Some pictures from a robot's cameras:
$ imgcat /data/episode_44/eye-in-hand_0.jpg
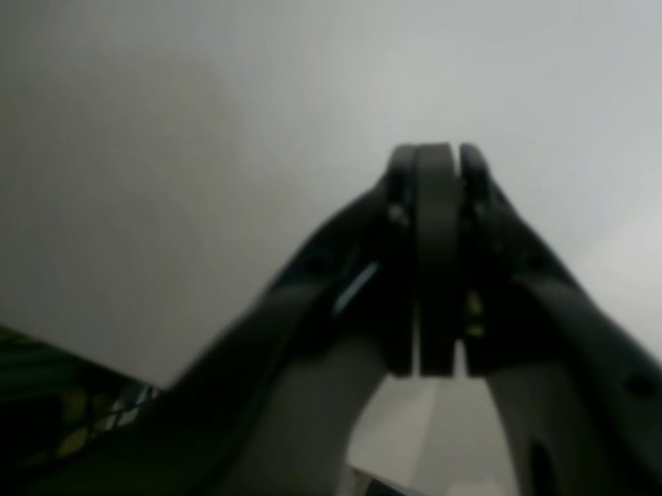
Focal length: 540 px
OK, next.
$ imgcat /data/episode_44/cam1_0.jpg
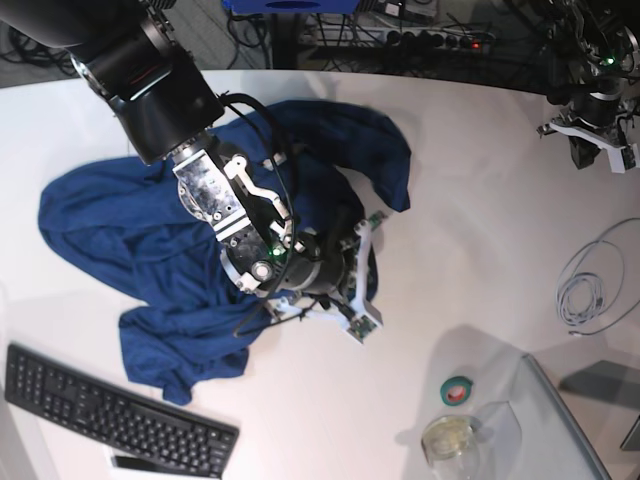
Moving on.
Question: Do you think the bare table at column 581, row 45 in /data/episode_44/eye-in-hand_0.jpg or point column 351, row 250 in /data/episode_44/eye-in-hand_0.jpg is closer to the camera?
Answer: point column 351, row 250 in /data/episode_44/eye-in-hand_0.jpg

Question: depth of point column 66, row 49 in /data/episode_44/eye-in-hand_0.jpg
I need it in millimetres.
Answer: 254 mm

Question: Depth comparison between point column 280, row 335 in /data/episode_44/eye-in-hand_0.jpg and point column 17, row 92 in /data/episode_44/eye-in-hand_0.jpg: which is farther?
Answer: point column 17, row 92 in /data/episode_44/eye-in-hand_0.jpg

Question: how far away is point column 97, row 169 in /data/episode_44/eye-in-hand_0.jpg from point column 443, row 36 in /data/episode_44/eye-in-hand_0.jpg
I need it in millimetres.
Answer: 150 mm

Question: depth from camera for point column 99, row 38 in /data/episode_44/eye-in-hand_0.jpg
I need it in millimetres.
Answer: 251 mm

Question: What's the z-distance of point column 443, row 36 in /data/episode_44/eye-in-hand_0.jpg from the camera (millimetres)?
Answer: 208 mm

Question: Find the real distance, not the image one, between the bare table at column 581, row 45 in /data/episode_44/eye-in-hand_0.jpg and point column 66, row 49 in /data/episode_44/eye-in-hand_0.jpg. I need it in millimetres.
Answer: 218 mm

